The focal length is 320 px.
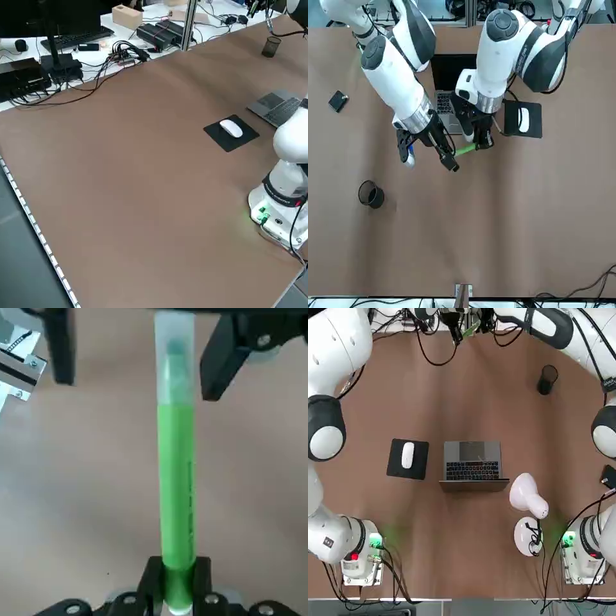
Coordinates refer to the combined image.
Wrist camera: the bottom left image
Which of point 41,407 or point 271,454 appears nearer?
point 271,454

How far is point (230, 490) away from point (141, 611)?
0.40 meters

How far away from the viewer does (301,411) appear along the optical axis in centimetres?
46.8

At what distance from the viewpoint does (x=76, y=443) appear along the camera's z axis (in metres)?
0.56

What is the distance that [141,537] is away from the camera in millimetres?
524

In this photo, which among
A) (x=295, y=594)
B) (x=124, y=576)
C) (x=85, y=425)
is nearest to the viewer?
(x=295, y=594)

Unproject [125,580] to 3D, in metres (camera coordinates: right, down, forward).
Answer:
(-0.045, 0.192, 0.527)

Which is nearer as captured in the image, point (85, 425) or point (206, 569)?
point (206, 569)

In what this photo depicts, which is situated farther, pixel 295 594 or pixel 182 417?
pixel 295 594

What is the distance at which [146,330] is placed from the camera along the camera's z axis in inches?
21.42

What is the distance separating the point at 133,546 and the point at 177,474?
42.0 cm

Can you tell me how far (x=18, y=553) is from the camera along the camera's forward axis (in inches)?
22.91

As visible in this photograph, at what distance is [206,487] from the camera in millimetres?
500

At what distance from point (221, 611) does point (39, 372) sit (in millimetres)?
575

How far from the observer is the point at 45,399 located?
1.921ft

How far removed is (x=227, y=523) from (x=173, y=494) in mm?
381

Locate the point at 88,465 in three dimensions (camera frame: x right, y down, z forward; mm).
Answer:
(-108, 7, 556)

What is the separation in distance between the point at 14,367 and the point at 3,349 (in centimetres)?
8.2

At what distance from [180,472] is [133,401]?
16.79 inches

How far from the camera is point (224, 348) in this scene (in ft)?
0.43

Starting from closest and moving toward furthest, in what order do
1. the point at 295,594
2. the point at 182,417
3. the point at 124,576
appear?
the point at 182,417 < the point at 295,594 < the point at 124,576

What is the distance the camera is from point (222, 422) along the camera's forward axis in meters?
0.50

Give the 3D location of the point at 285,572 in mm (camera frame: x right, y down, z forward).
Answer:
(199, 168, 460)
